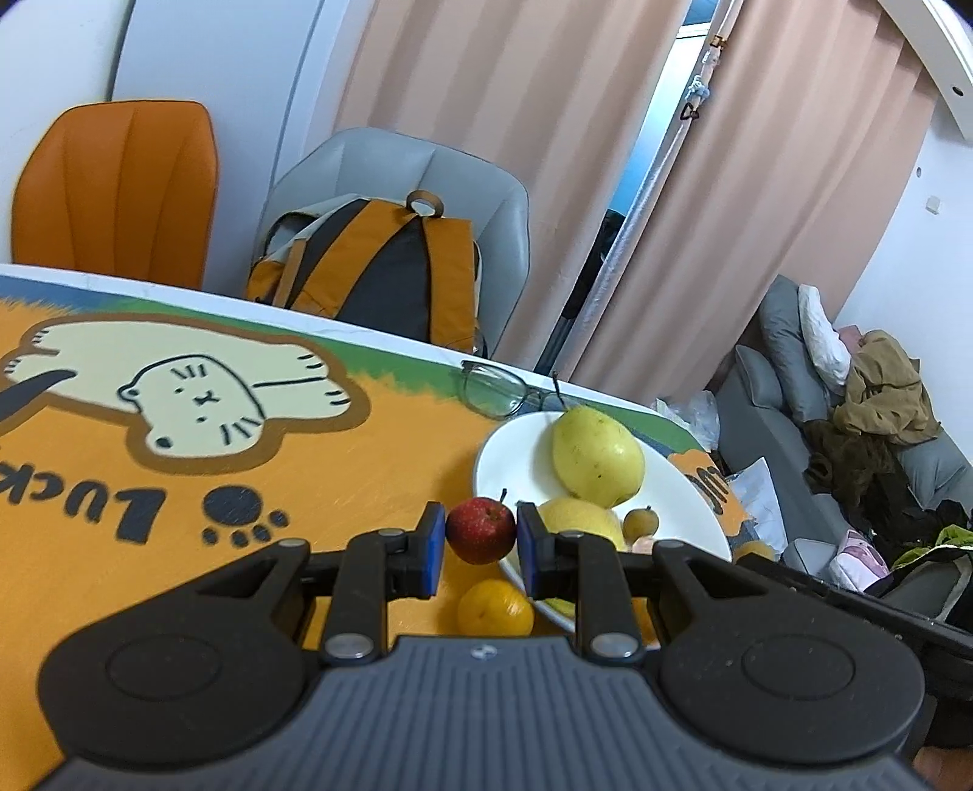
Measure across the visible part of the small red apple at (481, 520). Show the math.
Actual size ≈ 2.1 cm
Endpoints: (481, 497), (481, 564)
Apparent size = 564 - 497 = 67 px
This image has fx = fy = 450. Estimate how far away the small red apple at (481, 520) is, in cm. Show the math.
Depth = focal length × actual size / apparent size = 450 × 2.1 / 67 = 14.1 cm
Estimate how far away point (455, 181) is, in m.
0.72
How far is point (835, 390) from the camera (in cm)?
156.4
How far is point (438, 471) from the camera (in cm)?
32.0
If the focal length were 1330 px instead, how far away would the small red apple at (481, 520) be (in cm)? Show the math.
Depth = focal length × actual size / apparent size = 1330 × 2.1 / 67 = 41.7 cm
